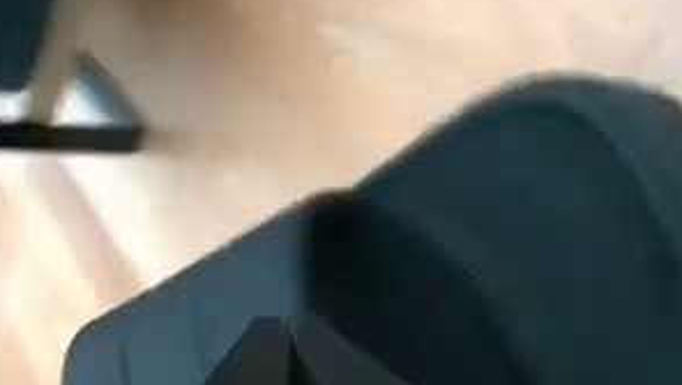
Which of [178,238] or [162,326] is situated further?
[178,238]

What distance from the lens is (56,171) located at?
0.29m

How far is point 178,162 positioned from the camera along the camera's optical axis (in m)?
0.23

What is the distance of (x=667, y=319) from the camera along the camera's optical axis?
109 mm

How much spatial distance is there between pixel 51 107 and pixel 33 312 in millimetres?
129

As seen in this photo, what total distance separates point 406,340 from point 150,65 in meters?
0.16

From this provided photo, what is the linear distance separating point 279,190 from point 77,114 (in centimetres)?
10.5

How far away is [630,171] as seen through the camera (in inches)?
4.42

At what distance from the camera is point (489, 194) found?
125mm

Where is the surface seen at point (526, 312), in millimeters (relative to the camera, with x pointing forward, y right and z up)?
(120, 28, -18)

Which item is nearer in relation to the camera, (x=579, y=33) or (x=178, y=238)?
(x=579, y=33)

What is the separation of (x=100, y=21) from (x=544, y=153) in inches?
7.89

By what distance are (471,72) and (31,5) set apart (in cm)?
10.6

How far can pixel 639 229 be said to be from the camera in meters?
0.11

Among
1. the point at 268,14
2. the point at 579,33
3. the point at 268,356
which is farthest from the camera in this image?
the point at 268,14

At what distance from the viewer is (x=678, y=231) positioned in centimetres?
10.8

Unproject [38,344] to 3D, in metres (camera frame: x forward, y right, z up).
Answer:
(0.302, -0.130, -0.066)

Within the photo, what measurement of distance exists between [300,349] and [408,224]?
4.6 cm

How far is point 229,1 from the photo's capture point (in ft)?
0.71

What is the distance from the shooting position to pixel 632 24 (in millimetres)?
144

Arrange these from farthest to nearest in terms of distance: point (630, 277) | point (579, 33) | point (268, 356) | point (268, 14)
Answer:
point (268, 14) > point (579, 33) > point (630, 277) > point (268, 356)

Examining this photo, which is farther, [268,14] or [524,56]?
[268,14]

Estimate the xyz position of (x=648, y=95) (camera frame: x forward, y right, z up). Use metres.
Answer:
(0.118, 0.044, 0.014)
